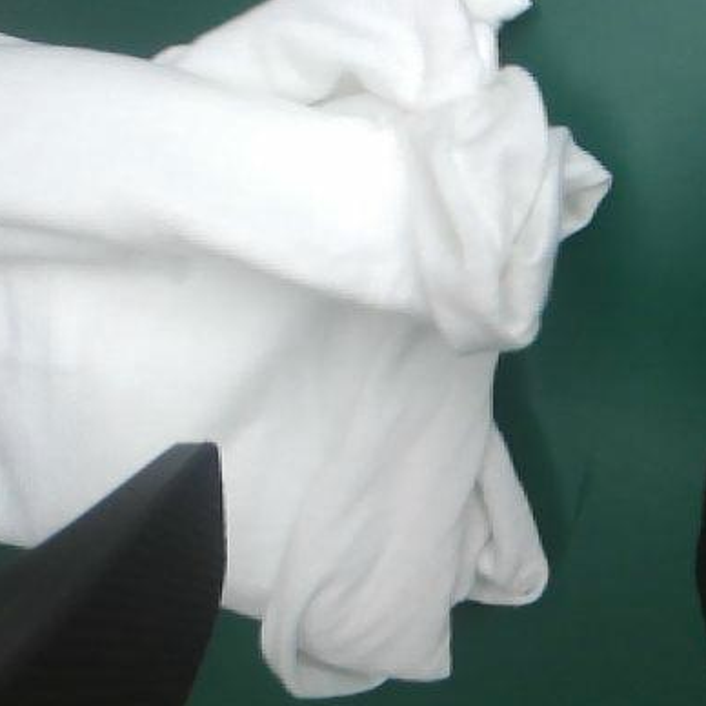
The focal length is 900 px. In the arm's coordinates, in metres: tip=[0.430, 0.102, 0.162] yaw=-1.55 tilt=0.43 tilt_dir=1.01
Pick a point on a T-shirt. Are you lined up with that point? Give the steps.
T-shirt: pixel (237, 244)
Going straight down, the gripper lands at: (591, 379)
Gap right in the image ≈ -0.060 m
Gap up in the image ≈ 0.030 m
Image right, in the arm's axes = (cos(yaw), sin(yaw)) = (cos(-1.55), sin(-1.55)) = (0.021, -1.000)
Image up, in the arm's axes = (-sin(yaw), cos(yaw)) = (1.000, 0.021)
Move = gap right * image right + gap up * image up = -0.060 * (0.021, -1.000) + 0.030 * (1.000, 0.021) = (0.029, 0.061) m
Goal = tip + move = (0.430, 0.102) + (0.029, 0.061) = (0.459, 0.163) m
Length of the move = sqrt(0.029^2 + 0.061^2) = 0.068 m
Lined up (within 0.02 m)? 0.068 >= 0.02, so no
